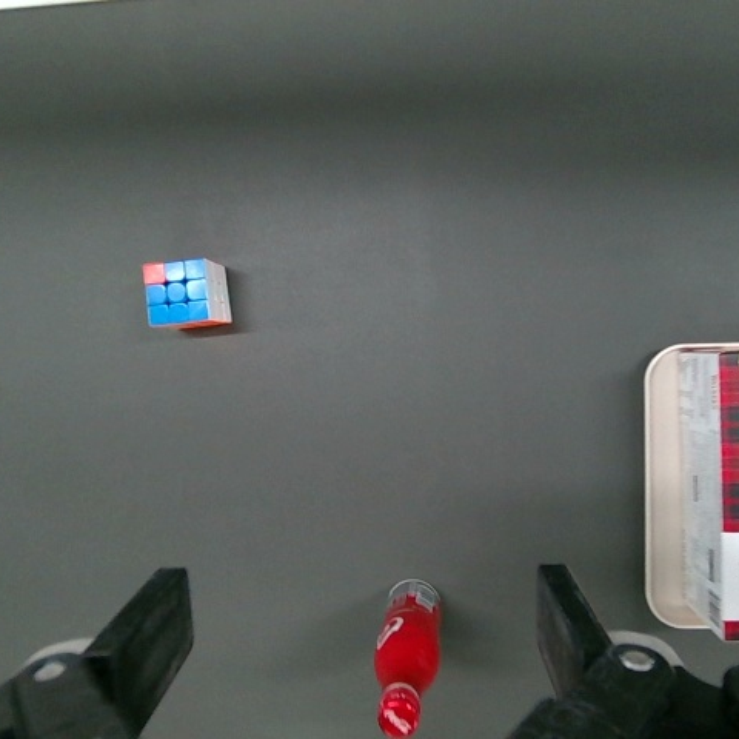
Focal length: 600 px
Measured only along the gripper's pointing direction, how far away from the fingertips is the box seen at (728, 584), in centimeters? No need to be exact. 28 centimeters
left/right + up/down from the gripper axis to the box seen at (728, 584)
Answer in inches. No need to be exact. right 11 inches / down 6 inches
